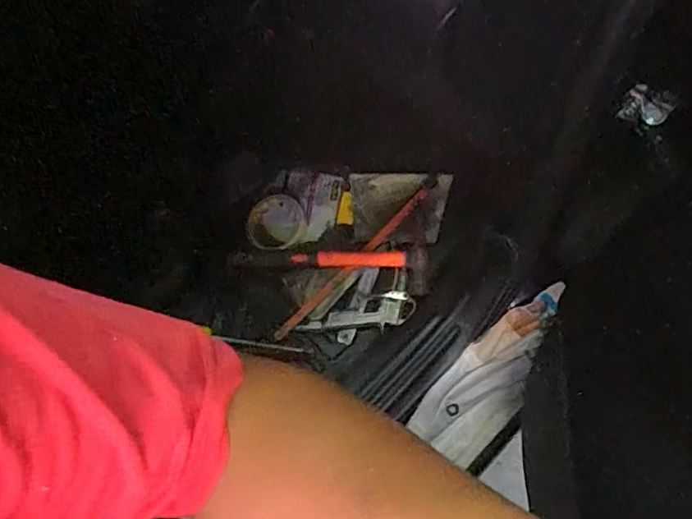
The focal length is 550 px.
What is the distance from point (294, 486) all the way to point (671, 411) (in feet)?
1.736

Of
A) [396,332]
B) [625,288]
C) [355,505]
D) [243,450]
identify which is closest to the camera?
[355,505]

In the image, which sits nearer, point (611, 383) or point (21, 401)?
point (21, 401)

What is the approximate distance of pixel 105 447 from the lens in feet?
0.719

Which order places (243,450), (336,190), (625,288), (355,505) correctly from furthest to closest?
(336,190)
(625,288)
(243,450)
(355,505)

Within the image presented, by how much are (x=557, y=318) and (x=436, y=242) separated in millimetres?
191

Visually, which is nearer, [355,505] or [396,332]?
[355,505]

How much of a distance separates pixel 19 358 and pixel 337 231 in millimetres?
617

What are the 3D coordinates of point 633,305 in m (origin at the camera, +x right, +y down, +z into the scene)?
(0.318, 0.051, 0.608)

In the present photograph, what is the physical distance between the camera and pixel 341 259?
76.0 cm

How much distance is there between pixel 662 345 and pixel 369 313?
0.344 meters

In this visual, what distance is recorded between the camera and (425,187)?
2.485 feet

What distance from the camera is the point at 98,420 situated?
0.218 meters

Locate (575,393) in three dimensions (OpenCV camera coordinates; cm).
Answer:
(27.4, 16.0, 65.7)

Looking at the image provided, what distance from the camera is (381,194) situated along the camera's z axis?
0.781m

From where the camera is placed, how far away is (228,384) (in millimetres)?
279

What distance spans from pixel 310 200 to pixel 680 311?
0.500 m

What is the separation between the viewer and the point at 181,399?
0.250 metres

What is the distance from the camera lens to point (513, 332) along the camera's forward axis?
0.654 m

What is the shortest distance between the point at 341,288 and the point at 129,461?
0.548 meters

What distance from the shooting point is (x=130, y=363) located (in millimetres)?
240

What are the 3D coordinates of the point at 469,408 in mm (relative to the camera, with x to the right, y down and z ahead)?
(147, 177, 652)

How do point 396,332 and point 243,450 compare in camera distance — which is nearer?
point 243,450
